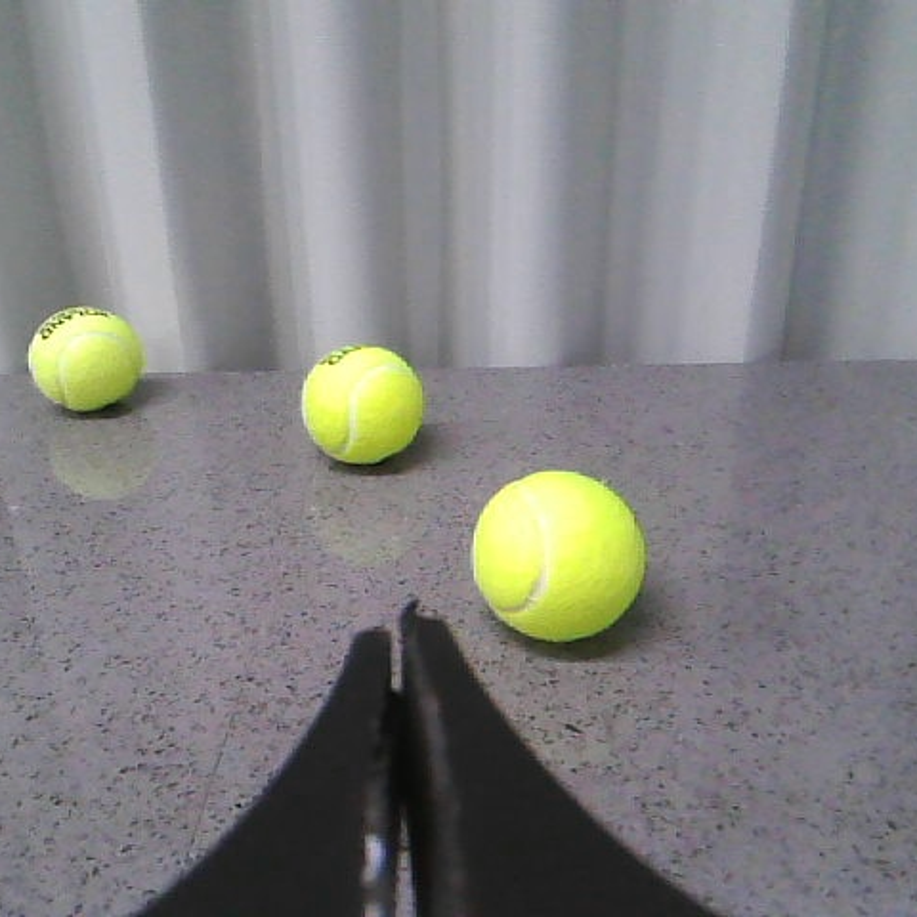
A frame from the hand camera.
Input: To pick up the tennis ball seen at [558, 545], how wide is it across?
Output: 65 mm
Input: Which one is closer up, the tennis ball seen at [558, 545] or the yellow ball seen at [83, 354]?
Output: The tennis ball
